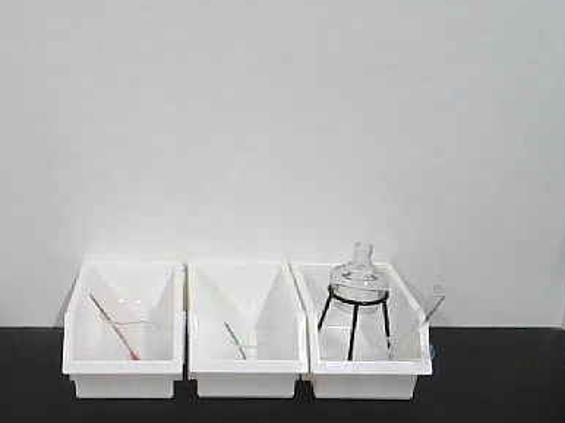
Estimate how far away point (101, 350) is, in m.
1.067
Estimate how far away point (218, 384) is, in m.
0.947
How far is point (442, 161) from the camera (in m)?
1.055
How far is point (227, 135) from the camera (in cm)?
103.0
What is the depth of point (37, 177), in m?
1.047
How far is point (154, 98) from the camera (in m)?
1.010
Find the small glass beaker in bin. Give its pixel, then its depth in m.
(131, 312), 1.115 m
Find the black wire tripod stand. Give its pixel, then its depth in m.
(384, 300), 1.050 m
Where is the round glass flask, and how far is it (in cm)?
(360, 287), 96.7 cm
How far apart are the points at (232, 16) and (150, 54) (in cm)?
12.1
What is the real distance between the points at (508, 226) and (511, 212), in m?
0.023
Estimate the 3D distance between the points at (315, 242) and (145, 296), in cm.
27.3
